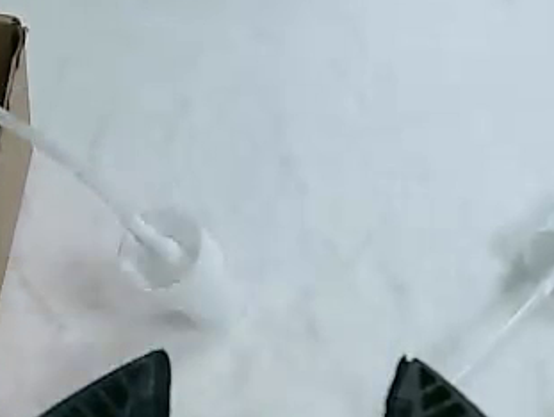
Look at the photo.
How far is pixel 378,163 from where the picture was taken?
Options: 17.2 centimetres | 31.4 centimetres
31.4 centimetres

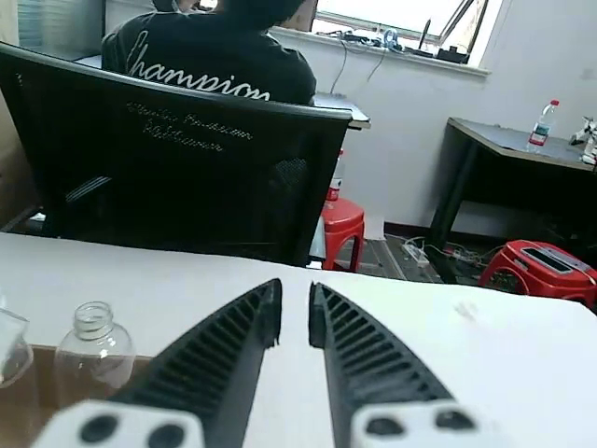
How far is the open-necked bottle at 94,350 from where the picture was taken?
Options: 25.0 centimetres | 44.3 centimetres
25.0 centimetres

